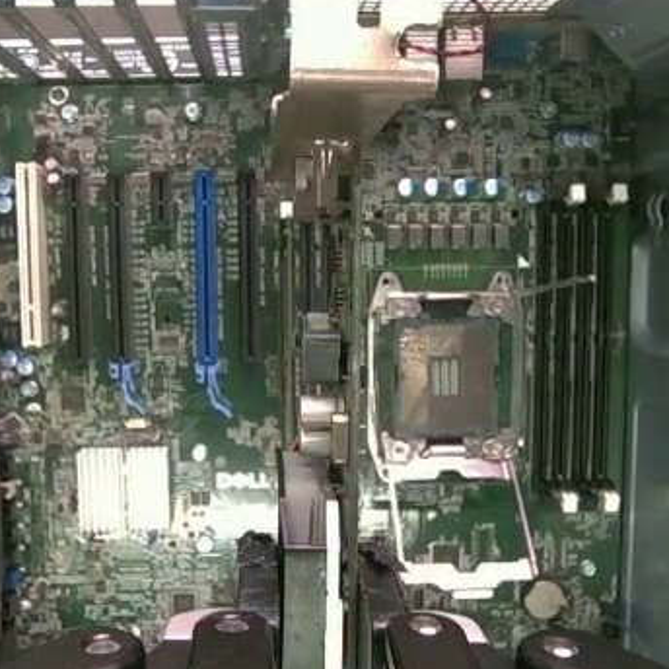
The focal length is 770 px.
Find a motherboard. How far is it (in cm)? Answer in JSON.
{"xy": [139, 249], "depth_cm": 36.8}
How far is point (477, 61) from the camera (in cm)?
33.5
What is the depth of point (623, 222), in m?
0.368
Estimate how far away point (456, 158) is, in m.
0.366
